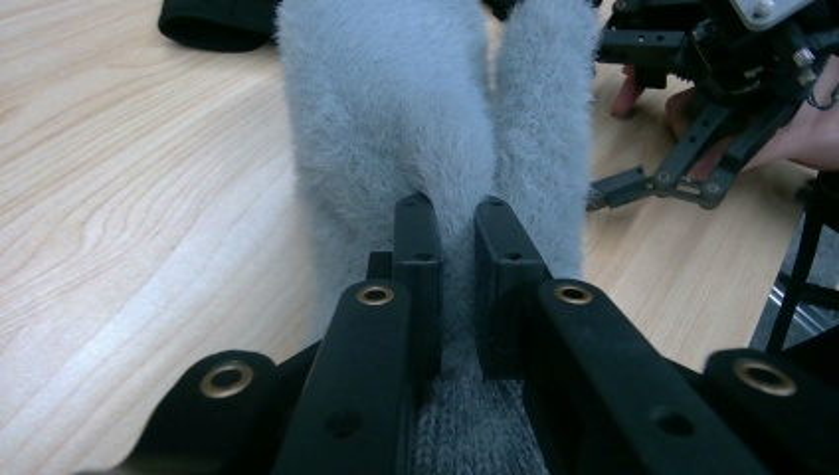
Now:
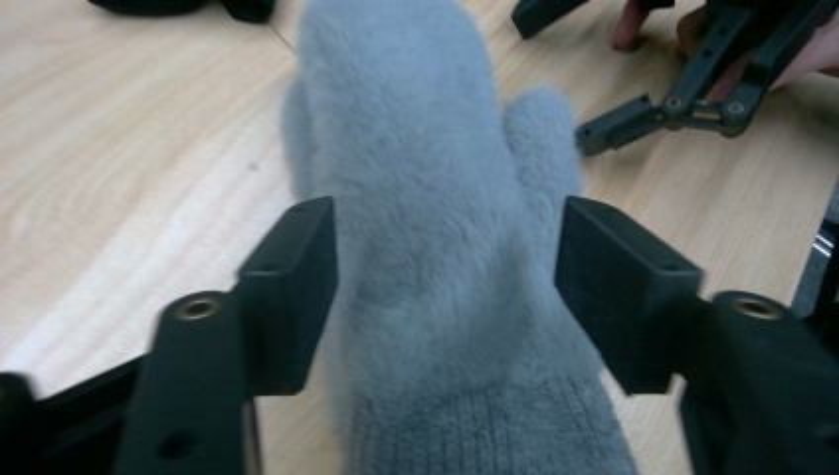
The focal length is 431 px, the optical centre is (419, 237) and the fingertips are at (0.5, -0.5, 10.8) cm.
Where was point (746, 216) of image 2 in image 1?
[714, 273]
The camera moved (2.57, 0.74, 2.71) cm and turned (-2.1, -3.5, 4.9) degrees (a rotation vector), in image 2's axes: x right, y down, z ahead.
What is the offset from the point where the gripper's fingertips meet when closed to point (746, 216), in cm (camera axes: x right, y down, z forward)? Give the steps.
Same point in image 1: (714, 273)
Lens distortion: small
With the camera's turn undone = (714, 273) rotated by (2.1, 3.5, -4.9) degrees = (755, 231)
Shift in y = 231 - 216 = 15 px
Pixels from centre = 231 - 237 = -6 px
Depth = (focal length · move down - pixels from centre · move ahead) / shift = (431 · 0.74 - (-6) · 2.71) / 15 = (318.94 - (-16.26)) / 15 = 335.2 / 15 = 22.3 cm
Right of the camera ≈ 17.1 cm
Down from the camera ≈ -1.1 cm
From the fingertips = (right, down, depth) - fingertips = (17.1, -1.1, 22.3) - (0.5, -0.5, 10.8) = (16.6, -0.6, 11.5) cm
Between the fingers? no
